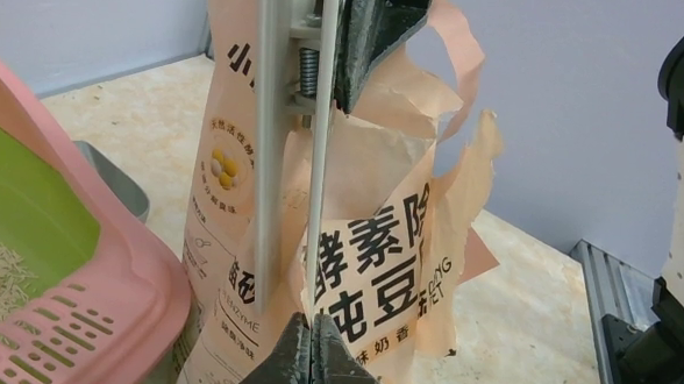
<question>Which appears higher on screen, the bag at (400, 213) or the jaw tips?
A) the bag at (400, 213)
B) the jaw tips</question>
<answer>A</answer>
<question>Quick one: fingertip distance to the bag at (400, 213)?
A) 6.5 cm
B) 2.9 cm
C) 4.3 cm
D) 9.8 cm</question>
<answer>A</answer>
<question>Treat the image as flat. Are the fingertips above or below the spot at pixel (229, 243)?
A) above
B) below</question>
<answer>B</answer>
